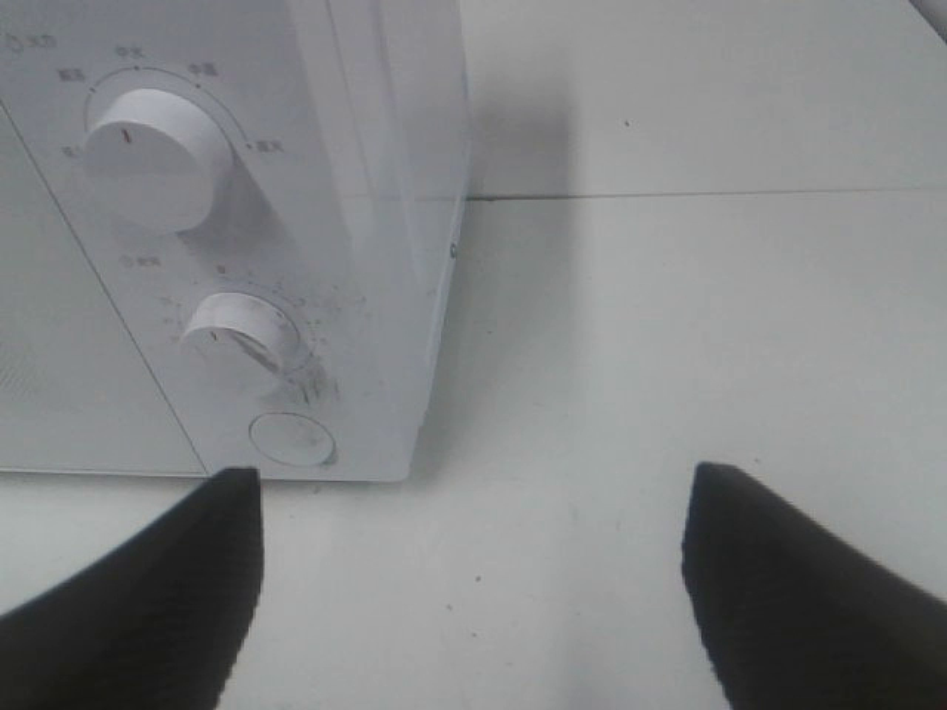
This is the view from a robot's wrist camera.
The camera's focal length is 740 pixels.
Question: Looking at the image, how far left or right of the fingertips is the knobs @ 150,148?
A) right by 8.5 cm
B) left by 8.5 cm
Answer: B)

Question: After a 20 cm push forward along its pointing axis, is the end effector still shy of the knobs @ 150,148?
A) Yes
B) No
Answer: B)

